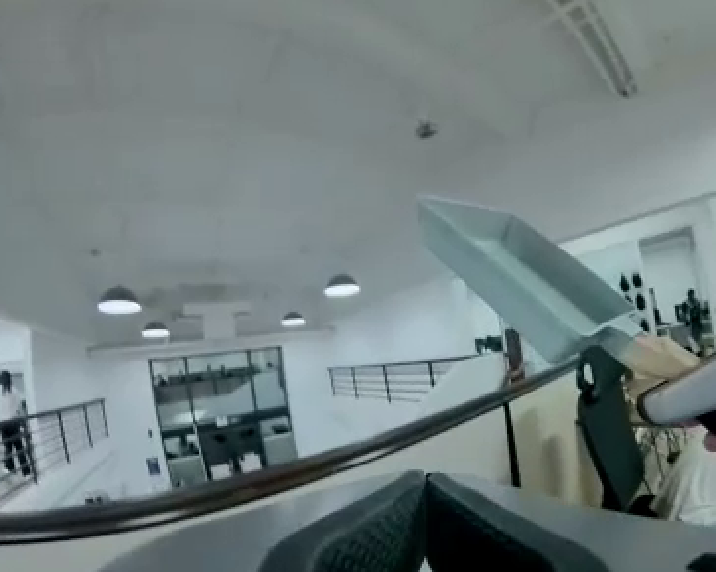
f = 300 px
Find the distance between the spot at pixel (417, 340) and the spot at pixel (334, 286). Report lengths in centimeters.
About 181.0 cm
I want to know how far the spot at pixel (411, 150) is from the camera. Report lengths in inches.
About 137.6 in
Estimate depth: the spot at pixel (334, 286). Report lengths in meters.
About 4.447 m
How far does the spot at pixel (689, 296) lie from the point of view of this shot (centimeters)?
About 273.7 cm
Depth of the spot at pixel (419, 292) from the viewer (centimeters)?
About 506.6 cm
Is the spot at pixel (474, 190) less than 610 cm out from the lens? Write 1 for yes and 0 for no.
1
